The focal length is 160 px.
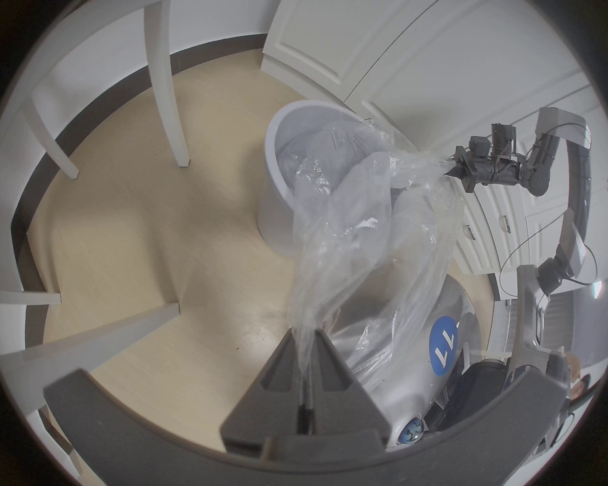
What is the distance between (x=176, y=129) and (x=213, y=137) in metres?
0.16

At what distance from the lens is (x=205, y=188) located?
1.109ft

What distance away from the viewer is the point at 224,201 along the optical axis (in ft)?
1.15

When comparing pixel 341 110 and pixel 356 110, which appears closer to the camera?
pixel 341 110

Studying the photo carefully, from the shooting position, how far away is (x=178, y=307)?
0.27 m

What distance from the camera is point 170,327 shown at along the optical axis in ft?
0.84

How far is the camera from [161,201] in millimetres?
293

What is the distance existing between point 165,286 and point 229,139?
39.9cm

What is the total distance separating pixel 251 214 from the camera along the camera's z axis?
373 millimetres

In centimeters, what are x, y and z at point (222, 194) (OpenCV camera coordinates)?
(-19.0, -11.6, 35.3)

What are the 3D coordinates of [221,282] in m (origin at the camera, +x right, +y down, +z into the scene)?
(-0.173, 0.082, 0.320)

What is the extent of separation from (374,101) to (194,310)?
0.79m

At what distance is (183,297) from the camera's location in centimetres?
28.3

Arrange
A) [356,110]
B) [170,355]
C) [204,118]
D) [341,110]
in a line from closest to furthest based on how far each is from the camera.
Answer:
1. [341,110]
2. [170,355]
3. [204,118]
4. [356,110]

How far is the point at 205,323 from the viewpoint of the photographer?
0.29m

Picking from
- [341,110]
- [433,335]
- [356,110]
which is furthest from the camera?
[356,110]

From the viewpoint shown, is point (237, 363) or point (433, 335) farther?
point (237, 363)

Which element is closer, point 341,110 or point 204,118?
point 341,110

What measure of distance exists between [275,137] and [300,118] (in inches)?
2.98

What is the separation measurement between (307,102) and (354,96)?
1.460ft

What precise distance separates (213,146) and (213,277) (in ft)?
1.10

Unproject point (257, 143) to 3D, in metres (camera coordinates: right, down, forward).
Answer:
(-0.130, -0.286, 0.414)

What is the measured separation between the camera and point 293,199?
149 mm
